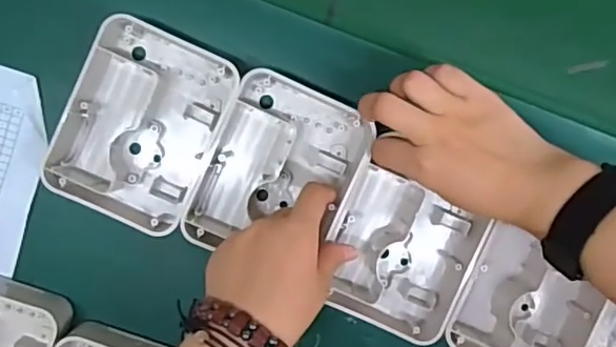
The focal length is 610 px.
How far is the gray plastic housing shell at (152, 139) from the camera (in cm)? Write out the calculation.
Edges: (178, 37), (100, 212)
Physical span: about 13.5 cm
Span in the image = sqrt((178 - 100)^2 + (212 - 37)^2) = 192 px
Distance from the camera = focal length * physical span / span in the image = 610 * 13.5 / 192 = 42.9 cm
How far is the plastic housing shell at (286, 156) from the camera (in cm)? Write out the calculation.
Edges: (285, 76), (211, 250)
Physical span: about 13.5 cm
Span in the image = sqrt((285 - 211)^2 + (250 - 76)^2) = 189 px
Distance from the camera = focal length * physical span / span in the image = 610 * 13.5 / 189 = 43.6 cm
